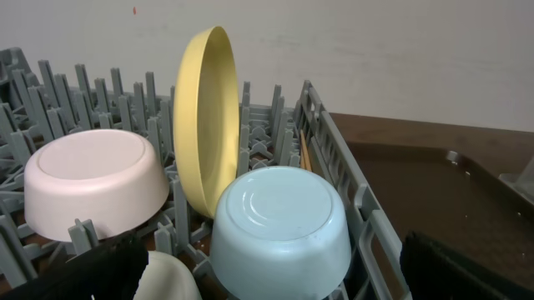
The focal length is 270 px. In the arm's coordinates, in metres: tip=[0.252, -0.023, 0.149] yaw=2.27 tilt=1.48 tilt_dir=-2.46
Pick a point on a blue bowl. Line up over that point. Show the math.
Blue bowl: pixel (279, 225)
Going straight down, the gripper lands: below the image
Error right in the image ≈ 0.017 m
Error up in the image ≈ 0.068 m
Image right, in the arm's axes = (cos(yaw), sin(yaw)) = (cos(2.27), sin(2.27)) = (-0.644, 0.765)
Image up, in the arm's axes = (-sin(yaw), cos(yaw)) = (-0.765, -0.644)
Move = error right * image right + error up * image up = 0.017 * (-0.644, 0.765) + 0.068 * (-0.765, -0.644) = (-0.063, -0.031) m
Target = tip + move = (0.252, -0.023) + (-0.063, -0.031) = (0.189, -0.054) m
Length of the move = sqrt((-0.063)^2 + (-0.031)^2) = 0.070 m
Lined up to begin with (within 0.02 m)? 0.070 >= 0.02, so no
